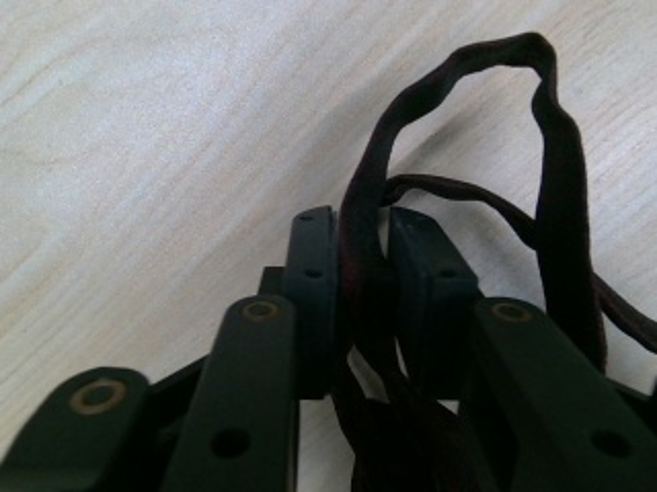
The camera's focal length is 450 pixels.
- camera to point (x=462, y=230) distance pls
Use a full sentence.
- The estimated depth of point (x=462, y=230) from the camera is 11.1 centimeters.
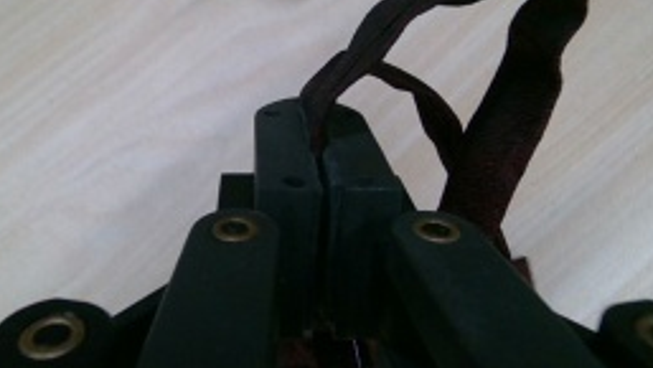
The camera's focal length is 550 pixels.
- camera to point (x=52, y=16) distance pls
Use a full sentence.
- The estimated depth of point (x=52, y=16) from the camera is 21.9 centimeters.
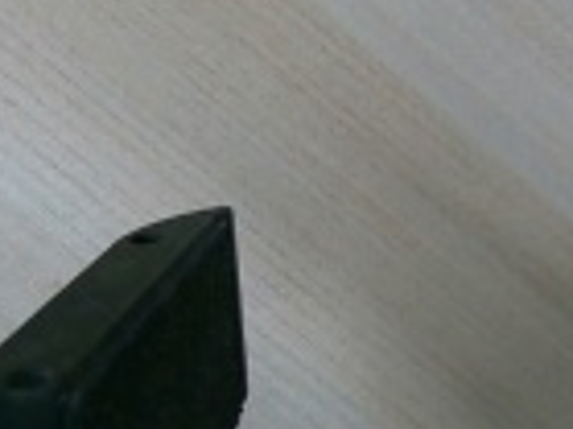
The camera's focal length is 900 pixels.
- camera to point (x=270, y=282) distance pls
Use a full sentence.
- The estimated depth of point (x=270, y=282) from the camera is 14.2 centimeters.
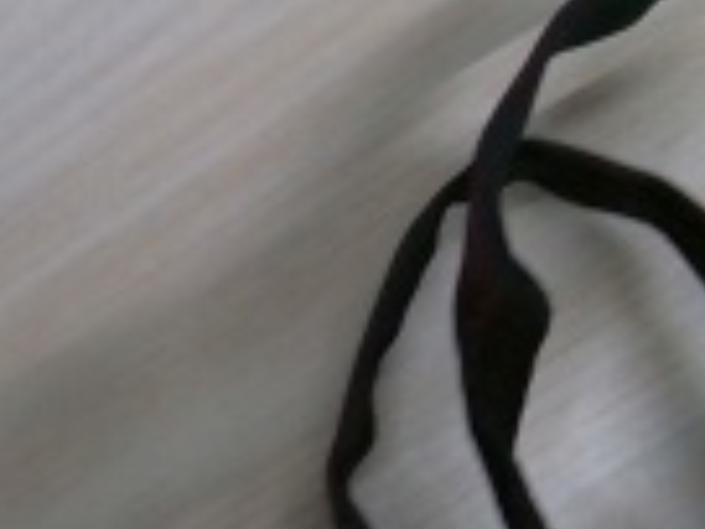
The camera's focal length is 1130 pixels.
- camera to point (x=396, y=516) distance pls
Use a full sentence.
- The estimated depth of point (x=396, y=516) from the camera is 15.3 centimeters.
